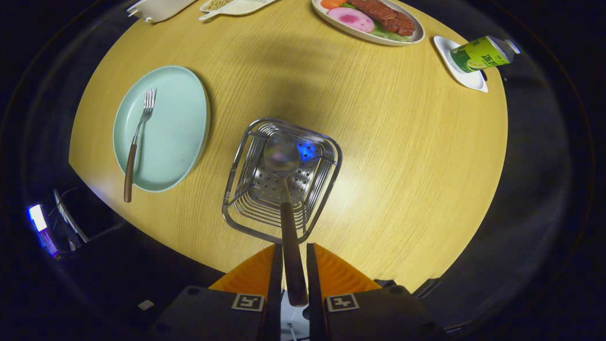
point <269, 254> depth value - 12 cm
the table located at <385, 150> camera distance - 23 cm
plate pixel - <174, 133>
